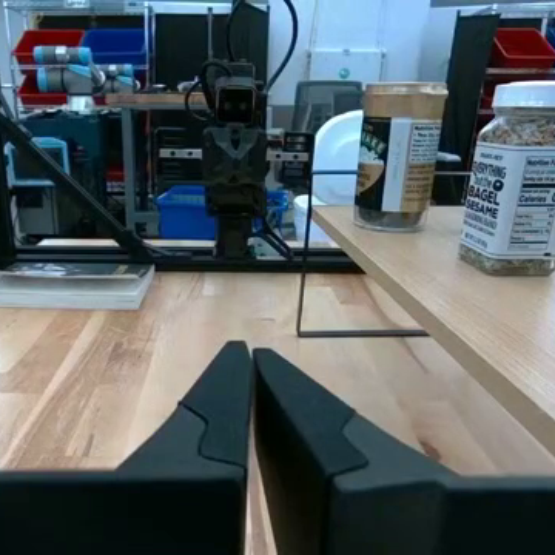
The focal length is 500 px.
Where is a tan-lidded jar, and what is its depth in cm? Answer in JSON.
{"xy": [403, 105], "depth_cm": 36.4}
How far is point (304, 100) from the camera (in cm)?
354.6
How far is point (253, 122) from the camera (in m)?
0.589
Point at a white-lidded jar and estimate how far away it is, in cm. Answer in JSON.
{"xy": [529, 154], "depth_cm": 26.9}
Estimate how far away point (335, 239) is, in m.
0.408
